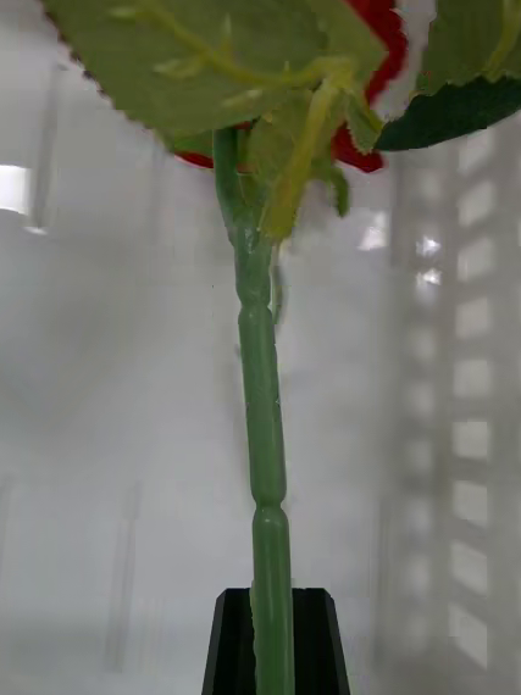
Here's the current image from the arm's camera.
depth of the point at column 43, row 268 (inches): 7.9
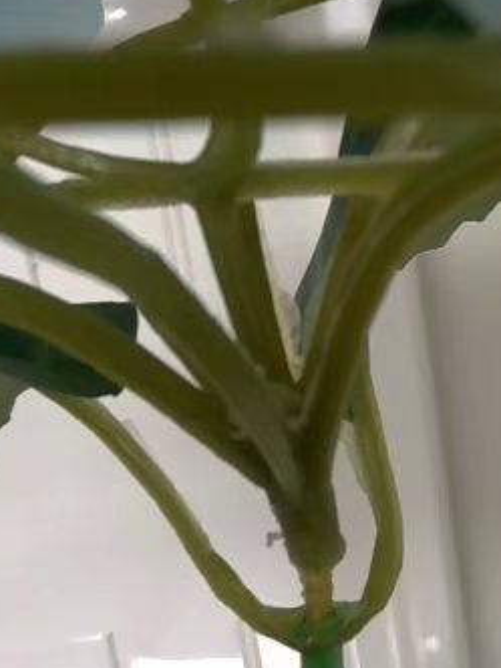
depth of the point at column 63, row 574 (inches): 11.1
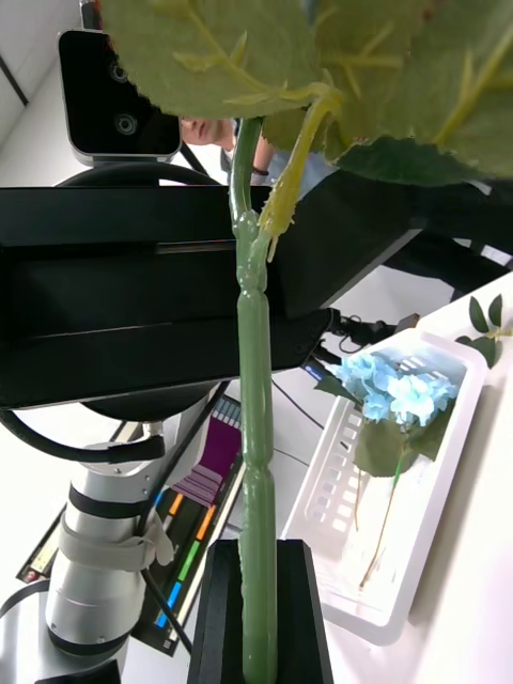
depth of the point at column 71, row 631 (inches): 11.6
